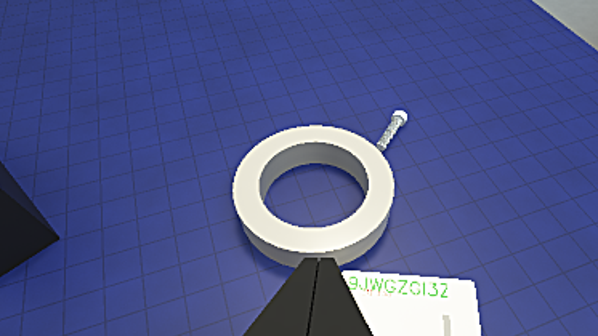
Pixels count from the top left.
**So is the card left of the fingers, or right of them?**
Right.

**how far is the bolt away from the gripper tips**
Around 19.3 centimeters.

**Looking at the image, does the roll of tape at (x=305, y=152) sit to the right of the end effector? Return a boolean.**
False

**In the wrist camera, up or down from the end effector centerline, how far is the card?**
6.8 centimeters down.

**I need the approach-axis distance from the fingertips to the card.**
Around 6.3 centimeters.

